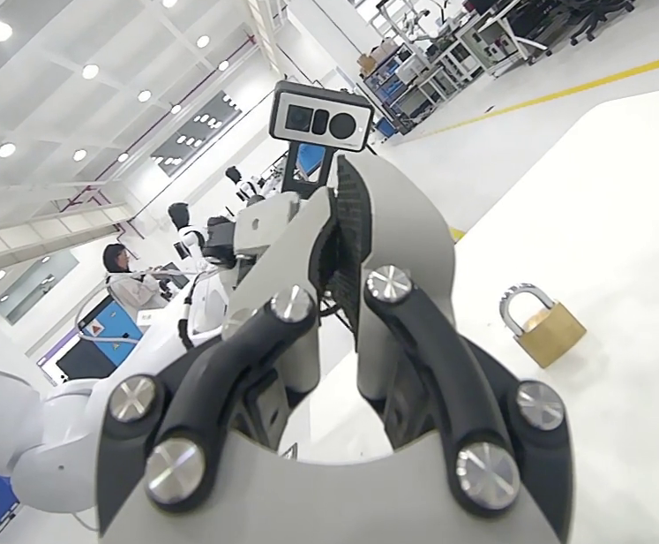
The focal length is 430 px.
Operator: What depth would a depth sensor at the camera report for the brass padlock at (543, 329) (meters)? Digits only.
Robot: 0.320
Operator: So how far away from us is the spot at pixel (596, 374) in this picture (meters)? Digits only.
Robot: 0.287
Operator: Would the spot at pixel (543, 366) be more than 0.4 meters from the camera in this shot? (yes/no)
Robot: no
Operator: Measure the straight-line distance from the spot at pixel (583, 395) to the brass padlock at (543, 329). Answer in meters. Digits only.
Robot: 0.051
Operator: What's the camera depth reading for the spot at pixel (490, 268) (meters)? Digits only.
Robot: 0.502
